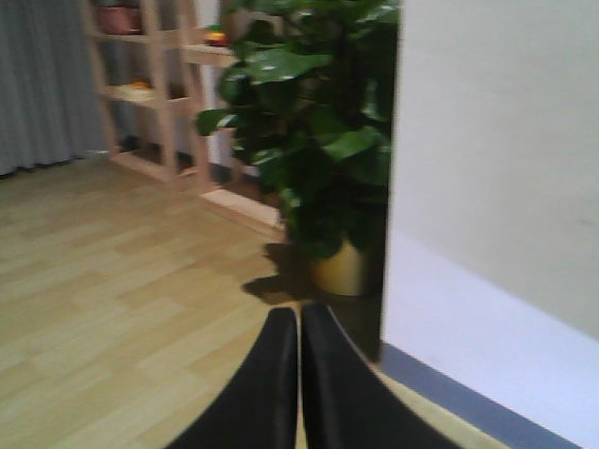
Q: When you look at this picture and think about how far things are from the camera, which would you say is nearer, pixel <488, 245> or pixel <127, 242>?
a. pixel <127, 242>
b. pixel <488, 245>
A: b. pixel <488, 245>
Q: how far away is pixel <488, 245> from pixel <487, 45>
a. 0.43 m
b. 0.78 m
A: a. 0.43 m
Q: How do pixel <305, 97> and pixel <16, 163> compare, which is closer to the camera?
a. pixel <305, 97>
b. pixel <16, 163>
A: a. pixel <305, 97>
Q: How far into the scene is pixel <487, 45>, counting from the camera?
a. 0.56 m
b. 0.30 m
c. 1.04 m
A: c. 1.04 m
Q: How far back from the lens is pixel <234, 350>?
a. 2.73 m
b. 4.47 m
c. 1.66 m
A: c. 1.66 m
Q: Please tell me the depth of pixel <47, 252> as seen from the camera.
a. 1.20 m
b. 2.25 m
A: b. 2.25 m
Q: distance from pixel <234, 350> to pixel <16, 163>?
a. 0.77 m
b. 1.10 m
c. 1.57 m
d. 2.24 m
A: d. 2.24 m
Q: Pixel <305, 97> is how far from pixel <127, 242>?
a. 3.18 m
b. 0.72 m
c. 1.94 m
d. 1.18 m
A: d. 1.18 m
